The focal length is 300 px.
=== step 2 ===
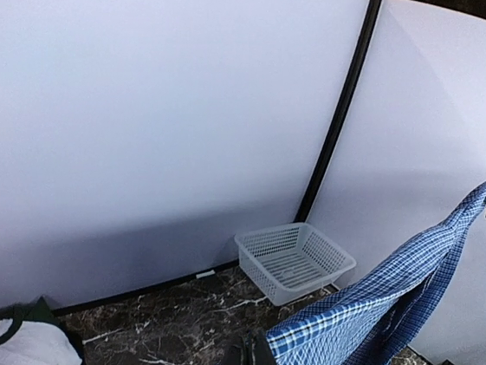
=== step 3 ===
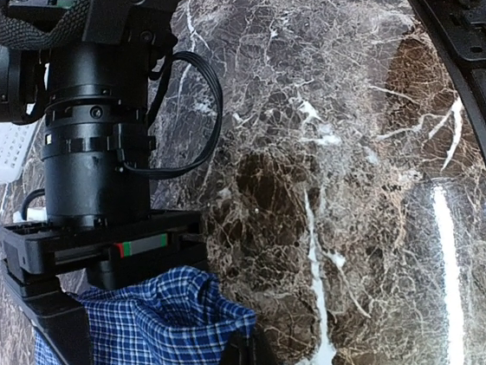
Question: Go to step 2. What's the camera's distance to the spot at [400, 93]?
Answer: About 77.6cm

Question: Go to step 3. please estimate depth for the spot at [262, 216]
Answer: About 18.6cm

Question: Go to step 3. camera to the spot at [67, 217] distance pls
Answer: About 11.3cm

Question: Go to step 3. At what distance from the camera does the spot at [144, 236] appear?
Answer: About 12.7cm

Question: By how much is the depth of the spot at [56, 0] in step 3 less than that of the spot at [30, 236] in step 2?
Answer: 37.4cm

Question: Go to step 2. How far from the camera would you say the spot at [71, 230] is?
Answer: About 52.2cm

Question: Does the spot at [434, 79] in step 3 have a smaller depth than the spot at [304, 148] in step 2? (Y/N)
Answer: Y

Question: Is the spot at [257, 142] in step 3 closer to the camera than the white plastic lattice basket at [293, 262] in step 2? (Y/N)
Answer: Y

